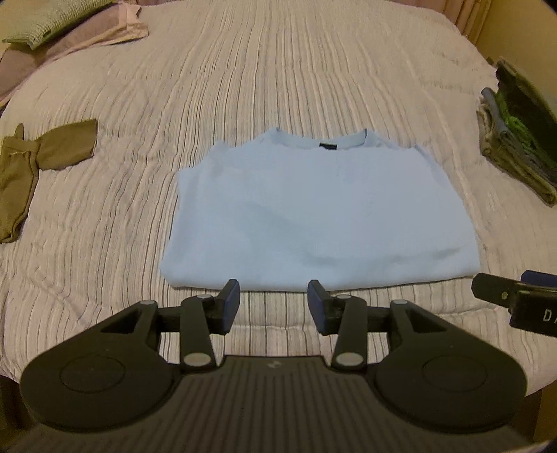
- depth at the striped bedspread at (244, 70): 48 centimetres
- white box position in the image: not in the image
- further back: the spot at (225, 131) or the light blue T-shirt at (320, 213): the spot at (225, 131)
